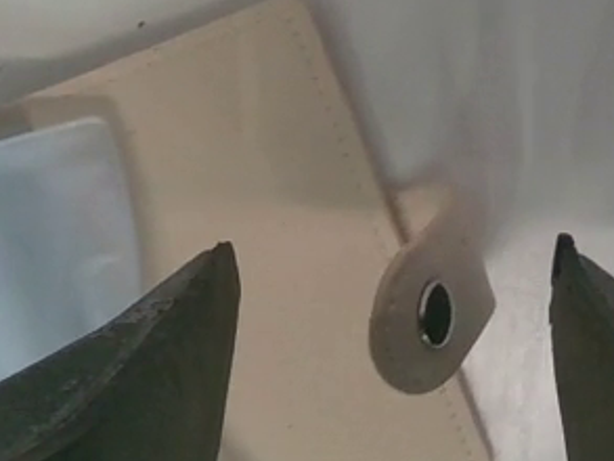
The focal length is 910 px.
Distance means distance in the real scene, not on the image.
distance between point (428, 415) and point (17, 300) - 90 mm
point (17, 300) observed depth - 201 mm
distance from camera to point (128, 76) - 175 mm
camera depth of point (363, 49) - 160 mm
